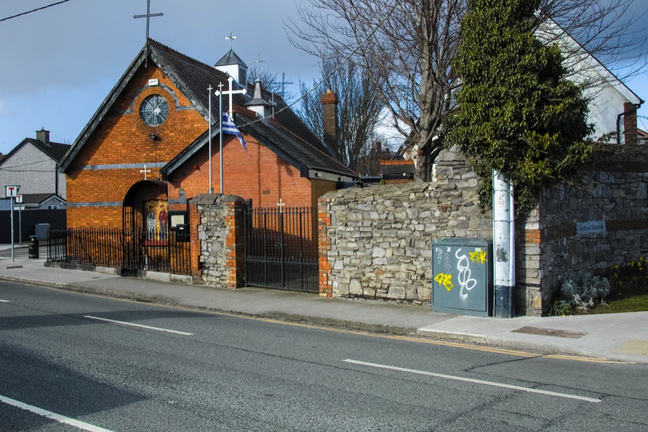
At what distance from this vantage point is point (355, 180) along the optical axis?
2418 centimetres

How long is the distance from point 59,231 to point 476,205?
16.9 m

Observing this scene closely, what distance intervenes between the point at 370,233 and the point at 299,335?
4092 mm

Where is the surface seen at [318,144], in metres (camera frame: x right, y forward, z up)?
(-0.27, 29.36, 3.54)

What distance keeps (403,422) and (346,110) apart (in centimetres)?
3705

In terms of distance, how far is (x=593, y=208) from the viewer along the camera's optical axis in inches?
568

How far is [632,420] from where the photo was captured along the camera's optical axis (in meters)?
5.74

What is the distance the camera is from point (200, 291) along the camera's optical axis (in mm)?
16108

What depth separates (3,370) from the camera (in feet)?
25.2

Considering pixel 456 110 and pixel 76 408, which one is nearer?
pixel 76 408

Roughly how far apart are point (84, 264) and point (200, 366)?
15175 mm

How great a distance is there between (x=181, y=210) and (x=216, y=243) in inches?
131

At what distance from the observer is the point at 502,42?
38.1 feet

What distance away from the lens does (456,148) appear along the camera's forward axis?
1263 centimetres

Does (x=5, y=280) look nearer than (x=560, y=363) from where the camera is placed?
No

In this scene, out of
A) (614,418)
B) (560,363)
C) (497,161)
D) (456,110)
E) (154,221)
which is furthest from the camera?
(154,221)

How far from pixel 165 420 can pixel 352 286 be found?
8.72 metres

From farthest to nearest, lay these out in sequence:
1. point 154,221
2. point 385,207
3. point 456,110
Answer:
point 154,221
point 456,110
point 385,207

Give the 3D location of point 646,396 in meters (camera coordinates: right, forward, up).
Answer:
(3.56, 6.62, -1.99)

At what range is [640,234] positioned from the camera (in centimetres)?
1597

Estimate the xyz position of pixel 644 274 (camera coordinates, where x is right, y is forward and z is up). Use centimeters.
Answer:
(831, 1553, -151)

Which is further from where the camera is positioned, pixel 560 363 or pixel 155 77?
pixel 155 77

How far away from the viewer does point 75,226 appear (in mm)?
24976
